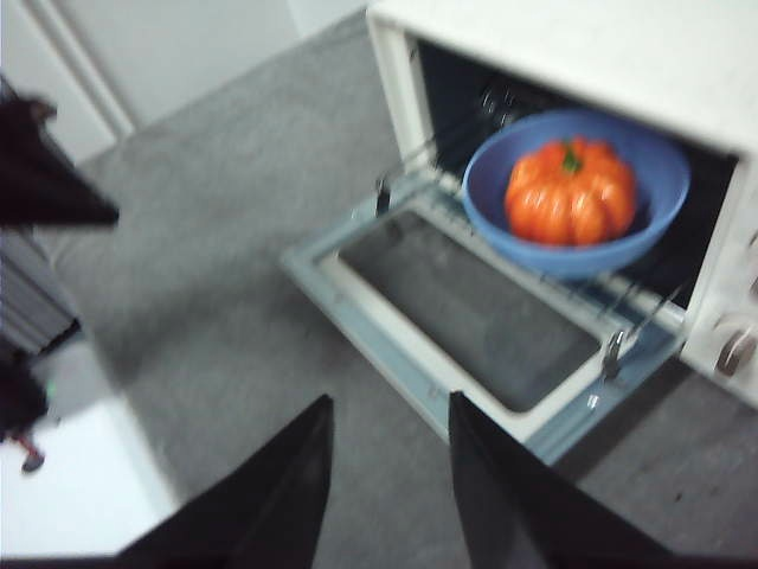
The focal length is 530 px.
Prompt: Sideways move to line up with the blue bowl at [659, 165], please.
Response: right 6.4 inches

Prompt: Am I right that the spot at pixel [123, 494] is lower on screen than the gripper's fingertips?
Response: yes

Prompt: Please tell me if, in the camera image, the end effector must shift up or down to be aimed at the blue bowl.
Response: up

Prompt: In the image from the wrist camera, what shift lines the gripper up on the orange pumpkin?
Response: right 4.3 inches and up 0.2 inches

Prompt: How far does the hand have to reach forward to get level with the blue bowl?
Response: roughly 8.9 inches

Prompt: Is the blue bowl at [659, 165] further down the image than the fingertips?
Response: no

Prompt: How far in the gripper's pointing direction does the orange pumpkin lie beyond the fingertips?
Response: roughly 8.6 inches

